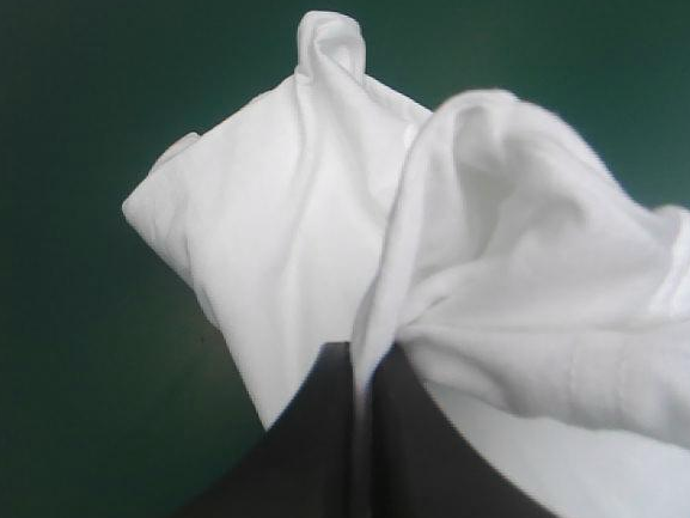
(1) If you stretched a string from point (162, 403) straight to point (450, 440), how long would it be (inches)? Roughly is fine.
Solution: 10 inches
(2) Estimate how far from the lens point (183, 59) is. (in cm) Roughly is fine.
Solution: 37 centimeters
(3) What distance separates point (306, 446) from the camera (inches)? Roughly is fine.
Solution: 3 inches
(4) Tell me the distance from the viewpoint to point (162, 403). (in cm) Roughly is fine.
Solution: 30 centimeters
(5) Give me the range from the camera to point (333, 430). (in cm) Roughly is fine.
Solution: 9 centimeters
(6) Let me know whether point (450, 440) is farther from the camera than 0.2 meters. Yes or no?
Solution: no
